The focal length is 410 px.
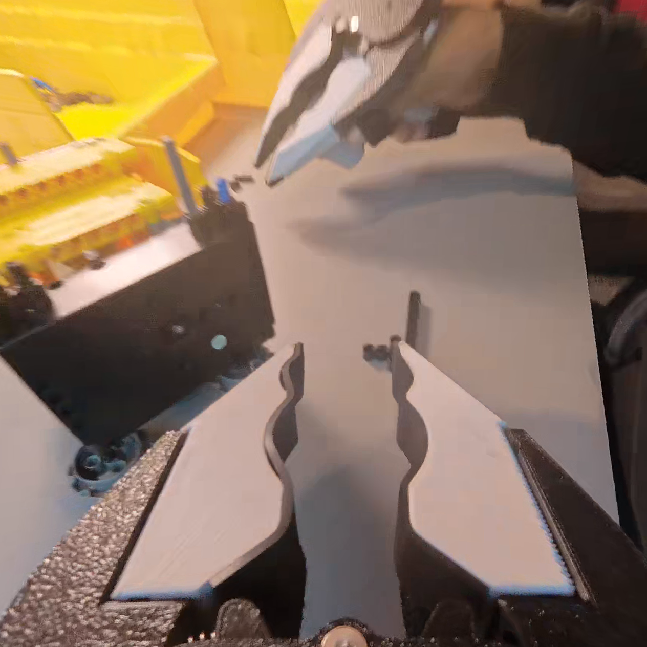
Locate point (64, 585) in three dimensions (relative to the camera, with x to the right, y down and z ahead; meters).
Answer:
(-0.039, 0.041, 0.060)

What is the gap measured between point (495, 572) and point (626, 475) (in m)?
0.18

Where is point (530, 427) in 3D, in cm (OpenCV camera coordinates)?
(11.4, 6.0, 21.0)

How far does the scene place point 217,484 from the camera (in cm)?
7.8

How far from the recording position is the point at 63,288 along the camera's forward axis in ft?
0.53

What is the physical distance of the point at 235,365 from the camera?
0.24 metres

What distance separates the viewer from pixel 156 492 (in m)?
0.08

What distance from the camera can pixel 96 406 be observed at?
17.1cm

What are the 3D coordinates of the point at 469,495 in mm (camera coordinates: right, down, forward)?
(28, 34, 72)

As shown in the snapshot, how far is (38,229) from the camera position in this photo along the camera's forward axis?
0.18 meters

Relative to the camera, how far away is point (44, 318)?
0.490 feet

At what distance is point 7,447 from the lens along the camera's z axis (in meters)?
0.23

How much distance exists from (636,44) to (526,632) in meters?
0.40

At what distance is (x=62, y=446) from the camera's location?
0.23m
